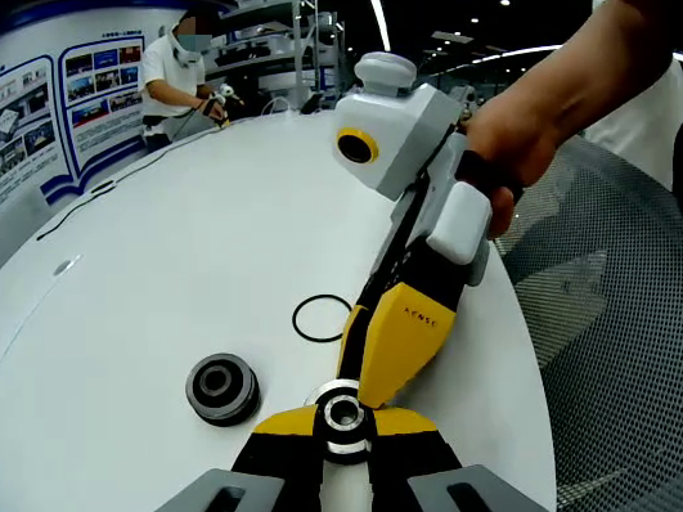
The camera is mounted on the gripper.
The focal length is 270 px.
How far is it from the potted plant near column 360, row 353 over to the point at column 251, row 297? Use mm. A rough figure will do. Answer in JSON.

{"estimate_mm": null}

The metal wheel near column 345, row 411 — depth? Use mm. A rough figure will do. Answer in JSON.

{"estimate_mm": 123}

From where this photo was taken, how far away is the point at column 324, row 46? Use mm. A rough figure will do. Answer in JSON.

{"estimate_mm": 2533}

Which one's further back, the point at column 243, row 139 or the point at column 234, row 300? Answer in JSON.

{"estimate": "point at column 243, row 139"}

